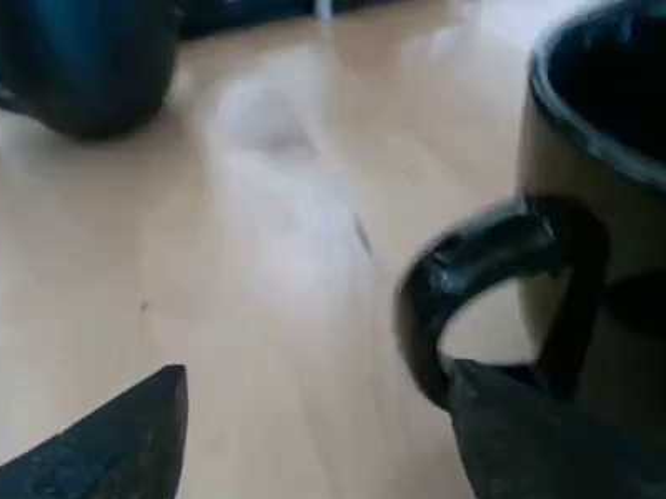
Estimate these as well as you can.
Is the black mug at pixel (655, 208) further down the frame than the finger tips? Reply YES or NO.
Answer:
NO
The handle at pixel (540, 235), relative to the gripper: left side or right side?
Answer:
right
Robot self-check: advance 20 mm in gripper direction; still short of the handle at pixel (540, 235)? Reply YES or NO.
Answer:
NO
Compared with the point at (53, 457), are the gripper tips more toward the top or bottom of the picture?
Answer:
top
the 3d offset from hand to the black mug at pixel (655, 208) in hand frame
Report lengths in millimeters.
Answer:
right 52 mm, up 39 mm, back 10 mm
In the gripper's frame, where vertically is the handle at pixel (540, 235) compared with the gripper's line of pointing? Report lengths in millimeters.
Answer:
up 30 mm
